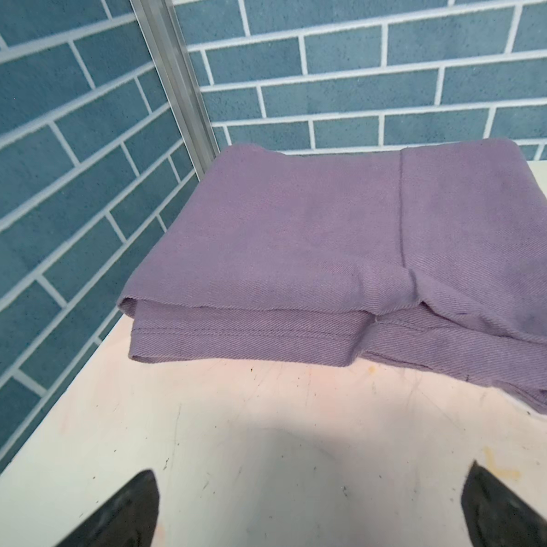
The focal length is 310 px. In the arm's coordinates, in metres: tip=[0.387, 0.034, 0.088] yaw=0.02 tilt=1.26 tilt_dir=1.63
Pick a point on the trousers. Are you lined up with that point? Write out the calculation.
Trousers: at (356, 249)
Going straight down, the gripper lands at: (329, 525)
Gap right in the picture: about 0.029 m
Gap up in the picture: about 0.164 m
Picture right, in the arm's axes = (cos(yaw), sin(yaw)) = (cos(0.02), sin(0.02)) = (1.000, 0.020)
Picture up, in the arm's axes = (-sin(yaw), cos(yaw)) = (-0.020, 1.000)
Move = gap right * picture right + gap up * picture up = 0.029 * (1.000, 0.020) + 0.164 * (-0.020, 1.000) = (0.026, 0.165) m
Goal = tip + move = (0.387, 0.034) + (0.026, 0.165) = (0.413, 0.199) m
Length of the move = sqrt(0.026^2 + 0.165^2) = 0.167 m
Lined up (within 0.02 m)? 0.167 >= 0.02, so no
